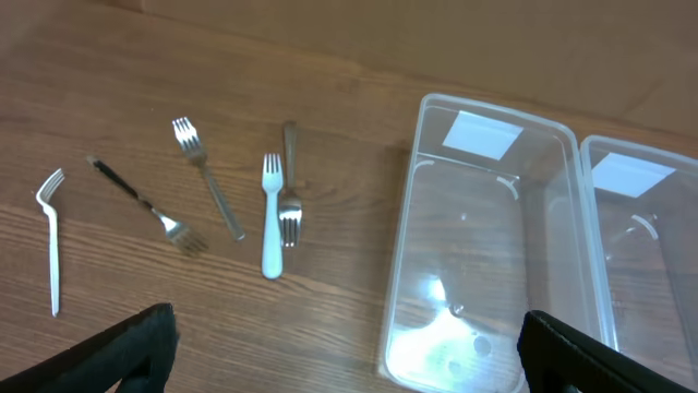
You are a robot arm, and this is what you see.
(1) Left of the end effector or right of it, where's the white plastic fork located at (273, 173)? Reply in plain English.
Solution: To reach the white plastic fork located at (273, 173), the hand has to go left.
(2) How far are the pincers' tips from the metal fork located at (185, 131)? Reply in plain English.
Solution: Straight-line range from the fingertips to the metal fork located at (185, 131): 17 inches.
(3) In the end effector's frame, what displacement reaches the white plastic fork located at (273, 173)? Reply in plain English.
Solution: Using the gripper's own axes, the move from the fingertips to the white plastic fork located at (273, 173) is 4 inches left, 4 inches down and 14 inches forward.
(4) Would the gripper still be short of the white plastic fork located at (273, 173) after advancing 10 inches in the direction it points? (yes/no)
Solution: Yes.
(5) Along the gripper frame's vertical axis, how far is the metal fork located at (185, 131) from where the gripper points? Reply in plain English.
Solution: In the gripper's own frame, the vertical correction needed to align with the metal fork located at (185, 131) is 2 inches down.
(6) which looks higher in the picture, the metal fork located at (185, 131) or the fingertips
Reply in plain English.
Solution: The metal fork located at (185, 131) is higher in the picture.
